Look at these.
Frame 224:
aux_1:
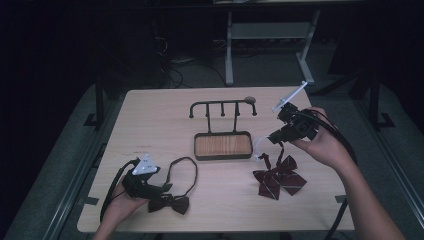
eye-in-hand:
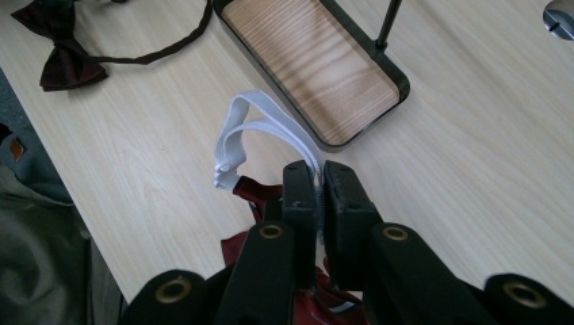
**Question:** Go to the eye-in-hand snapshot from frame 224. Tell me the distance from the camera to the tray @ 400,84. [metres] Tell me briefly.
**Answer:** Close to 0.278 metres.

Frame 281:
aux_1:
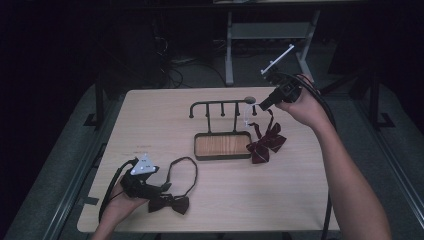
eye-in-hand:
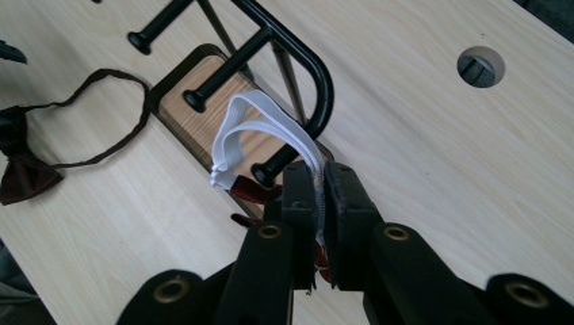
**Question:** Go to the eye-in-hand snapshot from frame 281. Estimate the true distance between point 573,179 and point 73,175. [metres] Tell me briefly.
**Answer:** Around 0.528 metres, point to point.

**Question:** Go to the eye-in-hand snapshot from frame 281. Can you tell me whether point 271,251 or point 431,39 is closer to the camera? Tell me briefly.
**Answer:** I'd say point 271,251.

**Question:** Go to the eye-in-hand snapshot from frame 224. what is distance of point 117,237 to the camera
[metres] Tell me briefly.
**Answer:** Close to 0.280 metres.

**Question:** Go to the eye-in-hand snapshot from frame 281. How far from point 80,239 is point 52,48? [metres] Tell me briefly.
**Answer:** That's roughly 0.244 metres.

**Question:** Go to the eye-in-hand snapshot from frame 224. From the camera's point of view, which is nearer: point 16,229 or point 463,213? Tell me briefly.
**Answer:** Point 463,213, I think.

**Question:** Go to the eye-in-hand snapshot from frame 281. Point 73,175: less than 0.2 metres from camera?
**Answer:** No.

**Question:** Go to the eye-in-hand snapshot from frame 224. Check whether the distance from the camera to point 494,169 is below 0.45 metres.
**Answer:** Yes.

